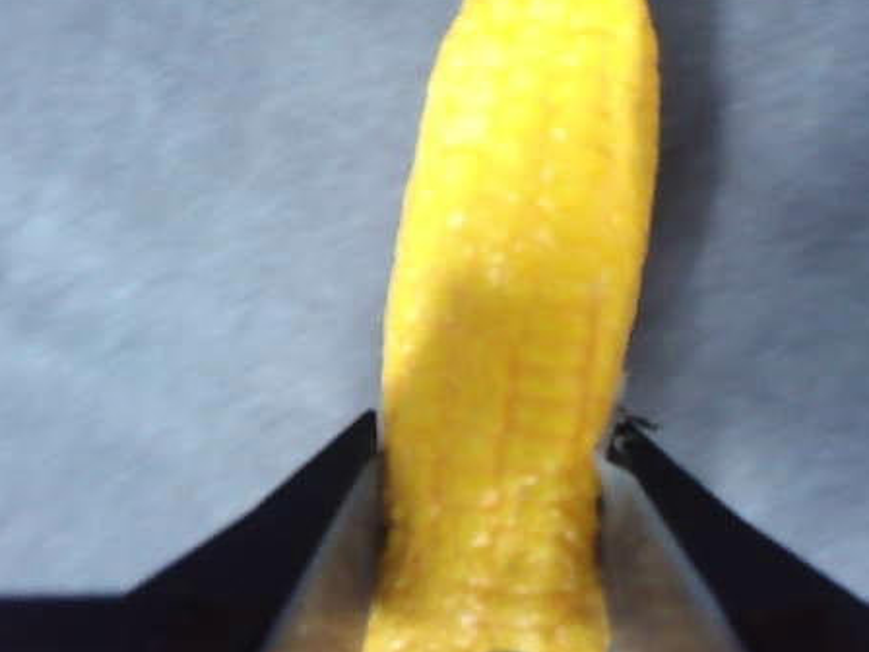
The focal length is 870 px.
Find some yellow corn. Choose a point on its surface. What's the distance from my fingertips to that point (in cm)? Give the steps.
Where the fingertips would meet: at (492, 433), depth ≈ 13.4 cm
Yellow corn: at (530, 189), depth ≈ 10.9 cm
Ahead = object depth - fingertip depth = 10.9 - 13.4 = -2.5 cm
Right of the fingertips ≈ 0.5 cm
Down from the fingertips ≈ -3.5 cm
Straight-line distance = √(ahead² + right² + down²) = √((-2.5)² + 0.5² + (-3.5)²) = 4.3 cm
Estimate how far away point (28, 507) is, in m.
0.17
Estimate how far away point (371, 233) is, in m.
0.15
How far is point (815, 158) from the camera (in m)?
0.14
